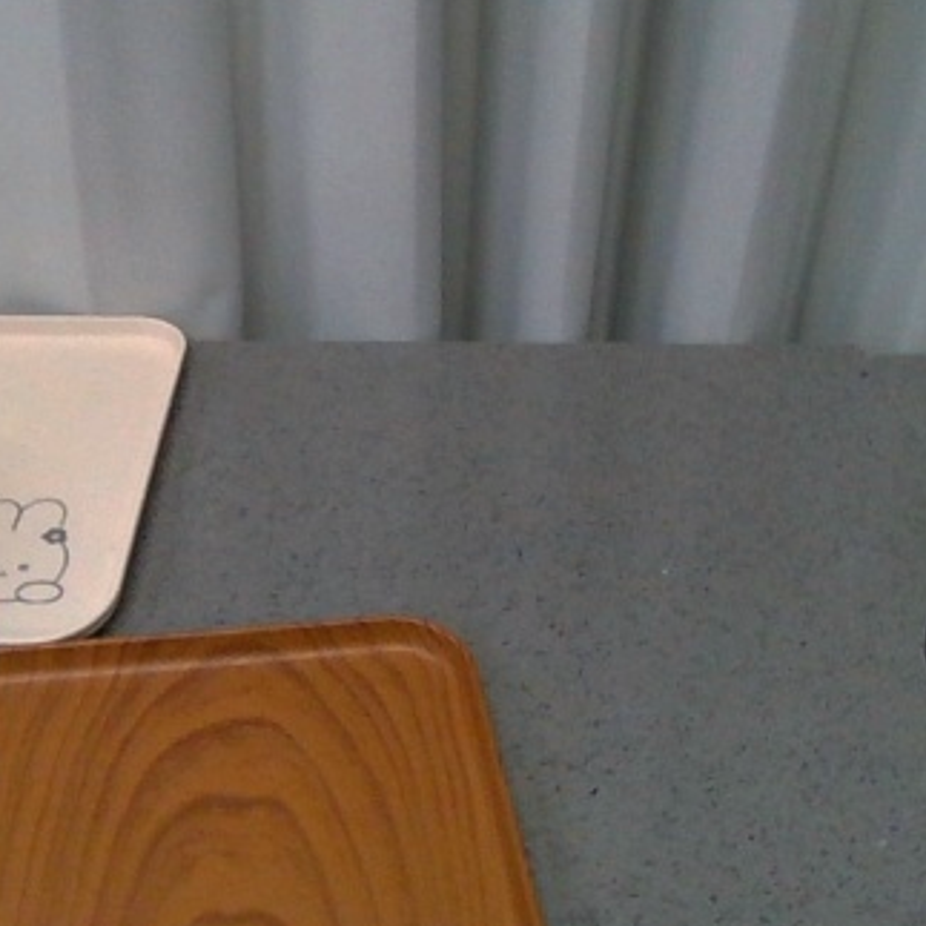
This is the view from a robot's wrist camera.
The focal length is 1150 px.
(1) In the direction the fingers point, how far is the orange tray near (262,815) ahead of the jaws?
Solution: Roughly 19.0 cm.
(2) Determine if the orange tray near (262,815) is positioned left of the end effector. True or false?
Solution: True.
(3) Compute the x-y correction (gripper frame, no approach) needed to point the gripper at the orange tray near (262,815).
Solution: 3.7 cm left; 28.0 cm down.
